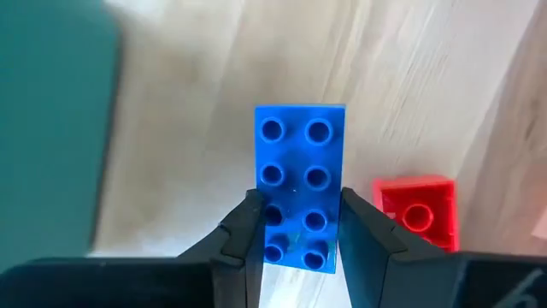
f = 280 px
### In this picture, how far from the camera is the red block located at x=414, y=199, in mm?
around 128 millimeters

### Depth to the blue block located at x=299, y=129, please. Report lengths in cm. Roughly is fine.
around 10 centimeters

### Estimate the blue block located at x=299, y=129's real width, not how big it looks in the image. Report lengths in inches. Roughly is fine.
around 1 inch

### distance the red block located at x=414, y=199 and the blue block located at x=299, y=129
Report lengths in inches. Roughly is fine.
around 3 inches

